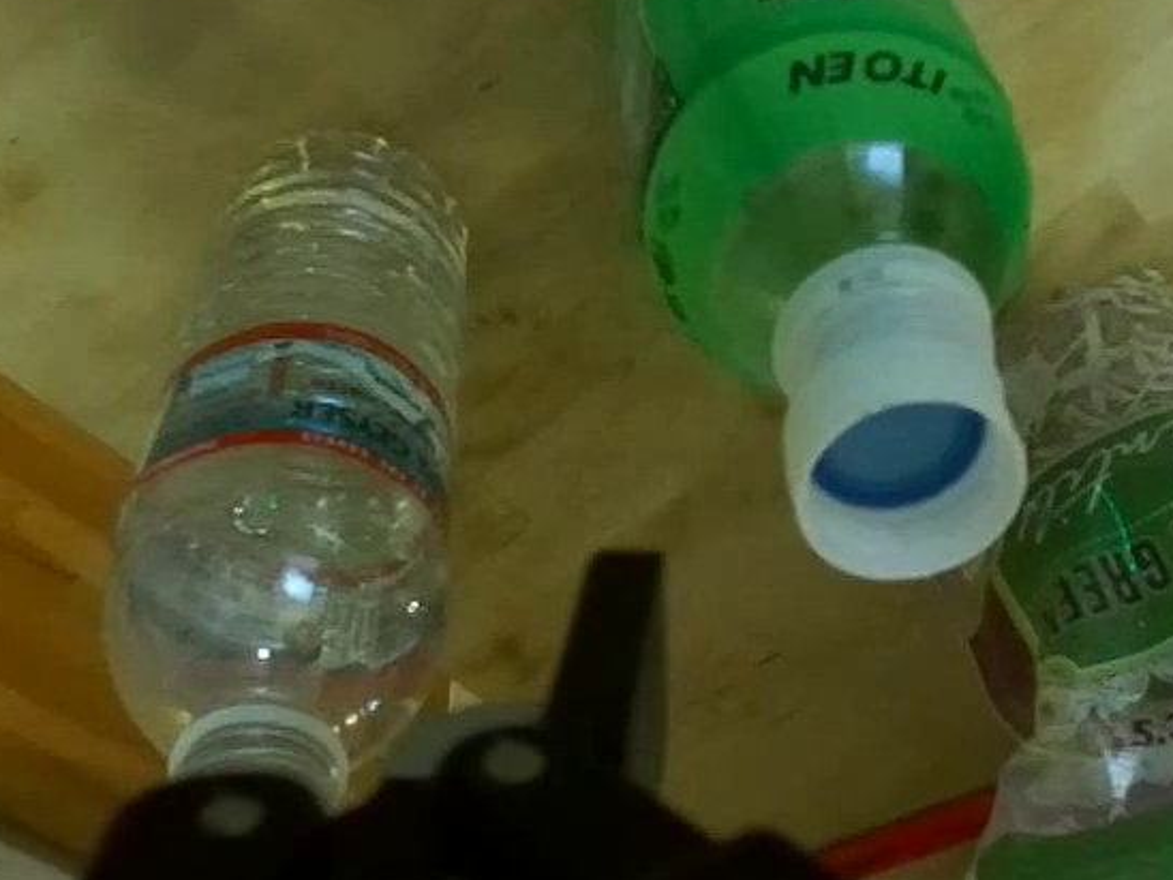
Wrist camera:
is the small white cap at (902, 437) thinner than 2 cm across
no
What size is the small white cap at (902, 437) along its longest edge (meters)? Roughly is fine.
I make the small white cap at (902, 437) about 0.05 m.
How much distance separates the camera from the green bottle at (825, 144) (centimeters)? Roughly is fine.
The depth is 23 cm.
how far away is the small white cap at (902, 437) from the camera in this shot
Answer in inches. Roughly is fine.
About 9 in.
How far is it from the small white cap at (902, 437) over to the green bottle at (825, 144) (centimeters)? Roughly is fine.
I get 5 cm.
